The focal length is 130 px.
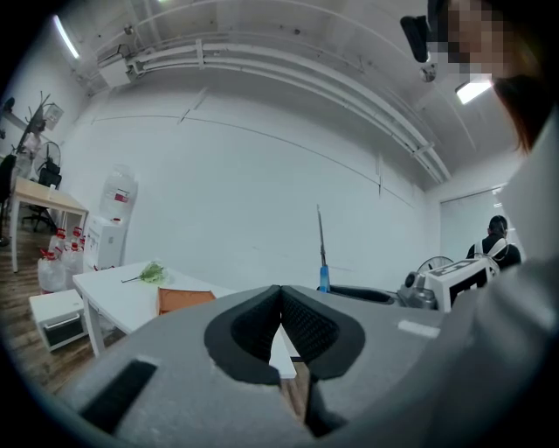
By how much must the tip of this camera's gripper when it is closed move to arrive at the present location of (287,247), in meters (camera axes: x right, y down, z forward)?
(0.056, 0.157, 1.007)

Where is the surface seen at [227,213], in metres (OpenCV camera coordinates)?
(-0.441, -0.073, 1.056)

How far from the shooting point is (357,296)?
5.88 inches

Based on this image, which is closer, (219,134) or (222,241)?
(222,241)

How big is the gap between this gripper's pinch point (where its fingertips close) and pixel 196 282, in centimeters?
87.9

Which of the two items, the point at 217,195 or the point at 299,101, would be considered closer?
the point at 217,195

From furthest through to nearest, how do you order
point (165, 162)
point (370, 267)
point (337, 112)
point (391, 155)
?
point (391, 155), point (337, 112), point (370, 267), point (165, 162)

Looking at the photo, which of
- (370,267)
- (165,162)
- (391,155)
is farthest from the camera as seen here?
(391,155)

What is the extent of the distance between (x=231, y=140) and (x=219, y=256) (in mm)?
1099

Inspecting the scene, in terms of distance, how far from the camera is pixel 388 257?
1325mm

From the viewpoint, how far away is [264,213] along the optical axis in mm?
1114

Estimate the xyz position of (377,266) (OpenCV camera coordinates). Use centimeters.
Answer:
(112.3, 50.5, 128.0)

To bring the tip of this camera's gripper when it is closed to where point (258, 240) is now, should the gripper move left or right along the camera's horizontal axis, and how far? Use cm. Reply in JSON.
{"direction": "left", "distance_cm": 19.2}

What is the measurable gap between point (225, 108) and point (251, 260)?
1664 millimetres

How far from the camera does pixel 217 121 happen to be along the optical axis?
3.724 feet

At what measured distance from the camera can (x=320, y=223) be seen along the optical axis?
1184 mm

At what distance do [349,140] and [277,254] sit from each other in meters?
1.65

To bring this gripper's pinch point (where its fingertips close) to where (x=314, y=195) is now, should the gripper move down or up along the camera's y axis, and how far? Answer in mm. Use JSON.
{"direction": "up", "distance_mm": 312}

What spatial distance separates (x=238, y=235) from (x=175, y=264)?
621mm

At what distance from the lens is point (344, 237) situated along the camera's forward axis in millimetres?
1232

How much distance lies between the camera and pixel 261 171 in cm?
115.5

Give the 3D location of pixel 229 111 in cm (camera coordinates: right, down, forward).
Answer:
(-57.5, -125.3, 117.3)

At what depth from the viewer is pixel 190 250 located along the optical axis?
96.4 centimetres

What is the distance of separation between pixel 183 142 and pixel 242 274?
1416 mm

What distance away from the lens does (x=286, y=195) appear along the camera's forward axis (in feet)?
3.84

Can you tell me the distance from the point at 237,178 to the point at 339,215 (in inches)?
40.69

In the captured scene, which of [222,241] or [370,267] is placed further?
[370,267]
